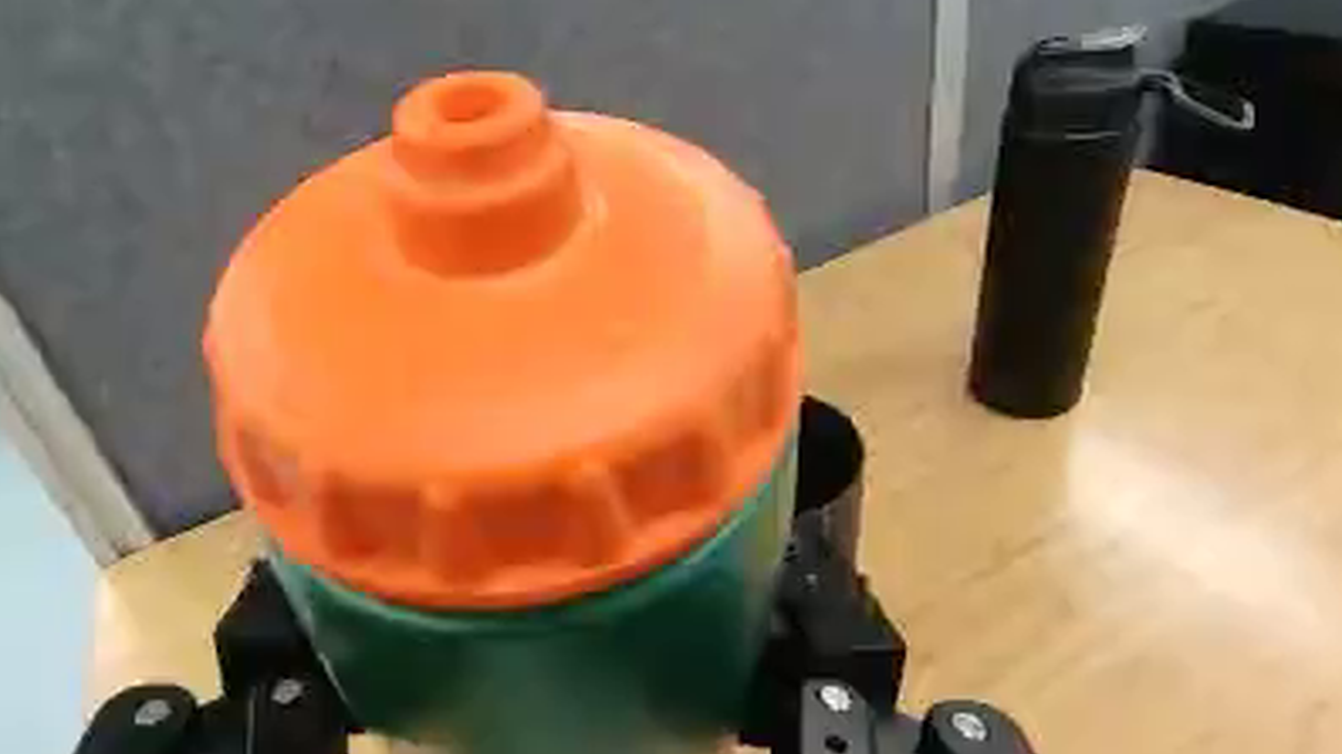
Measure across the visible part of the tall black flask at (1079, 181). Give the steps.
Physical size ~ 20.9 cm
Endpoints: (970, 355), (1148, 72)
Size in the image = sqrt((1148 - 970)**2 + (355 - 72)**2) = 334 px
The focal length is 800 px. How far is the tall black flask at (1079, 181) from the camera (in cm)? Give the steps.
Depth = focal length * physical size / size in the image = 800 * 20.9 / 334 = 50.1 cm
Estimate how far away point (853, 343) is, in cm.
69.4
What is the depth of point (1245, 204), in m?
0.758
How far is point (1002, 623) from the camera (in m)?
0.445
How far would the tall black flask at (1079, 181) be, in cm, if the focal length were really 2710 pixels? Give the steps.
Depth = focal length * physical size / size in the image = 2710 * 20.9 / 334 = 169.6 cm
